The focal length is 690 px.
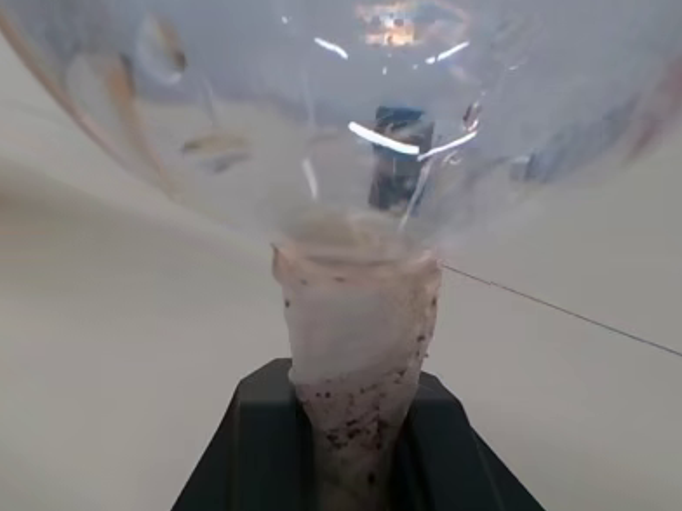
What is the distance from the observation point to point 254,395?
75 millimetres

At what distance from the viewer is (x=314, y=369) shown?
6.9 centimetres

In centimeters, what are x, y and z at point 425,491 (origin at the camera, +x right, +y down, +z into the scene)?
(0.8, 2.3, 6.6)

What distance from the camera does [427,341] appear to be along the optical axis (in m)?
0.07

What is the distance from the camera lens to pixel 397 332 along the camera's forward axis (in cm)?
6.8

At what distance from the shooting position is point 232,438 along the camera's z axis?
0.07 meters

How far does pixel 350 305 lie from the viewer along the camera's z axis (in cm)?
6.6

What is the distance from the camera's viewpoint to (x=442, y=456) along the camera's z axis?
7.0cm

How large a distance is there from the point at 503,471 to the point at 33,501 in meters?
0.11

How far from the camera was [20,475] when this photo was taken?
0.14 m

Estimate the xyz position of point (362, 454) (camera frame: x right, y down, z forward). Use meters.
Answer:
(0.002, 0.021, 0.073)

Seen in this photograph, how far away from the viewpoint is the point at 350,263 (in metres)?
0.06

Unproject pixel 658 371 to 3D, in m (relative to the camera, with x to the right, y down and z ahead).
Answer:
(0.085, 0.032, 0.193)
